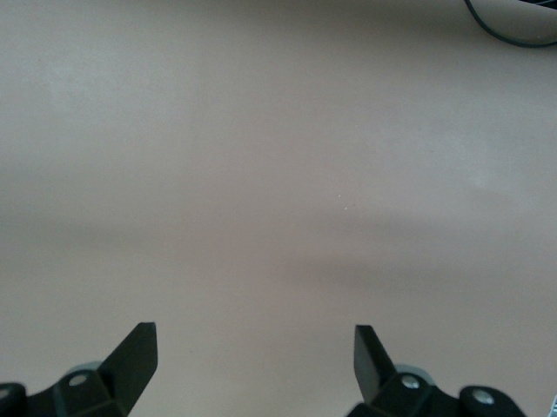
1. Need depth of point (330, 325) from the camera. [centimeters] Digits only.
57.9
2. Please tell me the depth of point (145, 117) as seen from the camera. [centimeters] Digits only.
49.6
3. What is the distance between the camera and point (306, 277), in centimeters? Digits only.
56.0
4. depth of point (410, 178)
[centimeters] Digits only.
54.2
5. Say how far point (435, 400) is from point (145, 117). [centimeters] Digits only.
50.5
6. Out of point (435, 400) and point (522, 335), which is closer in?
point (435, 400)
